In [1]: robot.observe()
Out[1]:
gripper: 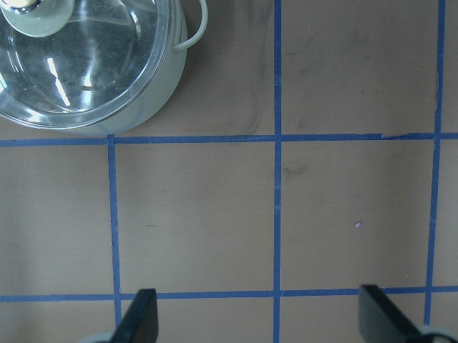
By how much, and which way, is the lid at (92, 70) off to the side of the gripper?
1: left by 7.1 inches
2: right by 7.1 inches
1: left by 7.1 inches
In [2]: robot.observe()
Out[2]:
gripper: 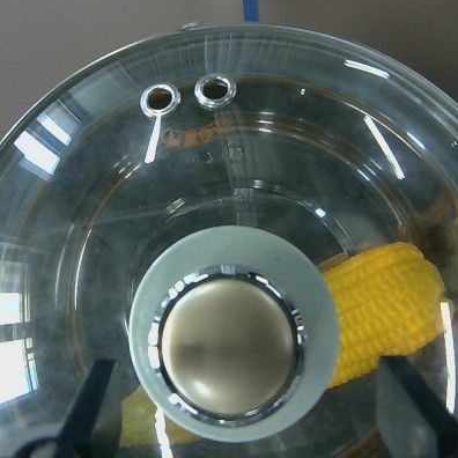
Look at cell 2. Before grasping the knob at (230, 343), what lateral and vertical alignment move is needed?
left by 0.2 inches, then up by 0.6 inches
